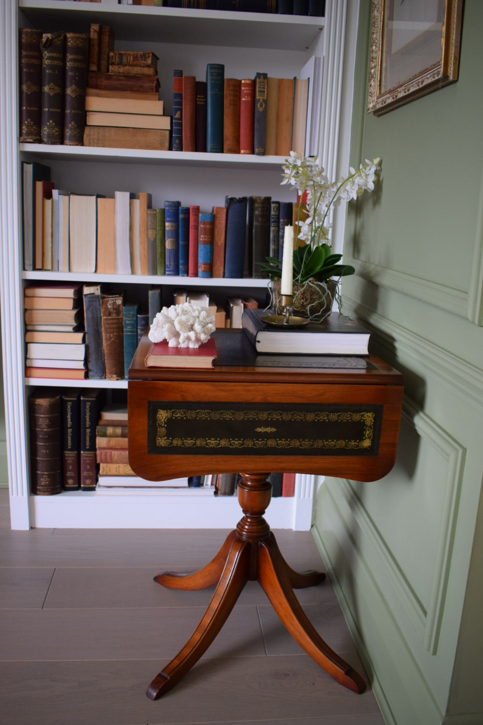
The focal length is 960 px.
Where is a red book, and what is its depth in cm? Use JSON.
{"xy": [188, 112], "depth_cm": 238.9}
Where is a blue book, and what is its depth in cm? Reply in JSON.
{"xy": [214, 107], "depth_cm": 238.2}
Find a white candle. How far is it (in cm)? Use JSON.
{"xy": [287, 262], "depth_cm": 192.1}
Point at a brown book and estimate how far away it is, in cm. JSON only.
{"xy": [29, 84], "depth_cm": 232.8}
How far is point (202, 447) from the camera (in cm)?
187.1
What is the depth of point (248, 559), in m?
2.096
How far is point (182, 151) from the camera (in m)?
2.408
